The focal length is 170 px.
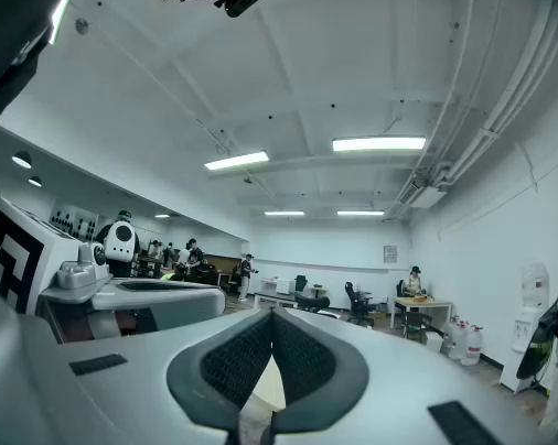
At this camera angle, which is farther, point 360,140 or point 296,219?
point 296,219

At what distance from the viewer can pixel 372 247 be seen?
5.073 meters

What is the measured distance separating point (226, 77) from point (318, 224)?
497.3 centimetres

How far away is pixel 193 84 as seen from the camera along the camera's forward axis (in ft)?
6.781

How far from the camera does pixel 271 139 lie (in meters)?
3.177

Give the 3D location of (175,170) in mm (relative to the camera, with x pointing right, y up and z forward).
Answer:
(-2428, 1261, 3481)

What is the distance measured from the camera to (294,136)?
304.3 centimetres

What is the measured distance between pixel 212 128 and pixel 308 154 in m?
2.070

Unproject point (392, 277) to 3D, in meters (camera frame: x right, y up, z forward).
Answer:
(3.601, -1.703, 4.629)

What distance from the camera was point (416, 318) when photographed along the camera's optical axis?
2.079 m

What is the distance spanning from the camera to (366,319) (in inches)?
146.07

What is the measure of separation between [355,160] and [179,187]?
400.0 centimetres

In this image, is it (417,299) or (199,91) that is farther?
(417,299)

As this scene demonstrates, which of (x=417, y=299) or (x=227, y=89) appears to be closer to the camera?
(x=227, y=89)

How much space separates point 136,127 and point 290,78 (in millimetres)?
3054

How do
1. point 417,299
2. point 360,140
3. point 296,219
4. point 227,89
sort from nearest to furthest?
point 360,140
point 227,89
point 417,299
point 296,219

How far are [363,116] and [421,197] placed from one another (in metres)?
2.104

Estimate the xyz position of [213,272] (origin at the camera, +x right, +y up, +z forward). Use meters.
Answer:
(-1.501, -1.152, 3.577)

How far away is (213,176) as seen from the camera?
4.304 m

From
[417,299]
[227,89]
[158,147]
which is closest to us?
[227,89]

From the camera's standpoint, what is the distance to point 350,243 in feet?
17.540

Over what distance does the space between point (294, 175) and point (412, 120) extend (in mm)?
2764

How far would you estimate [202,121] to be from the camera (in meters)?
2.804
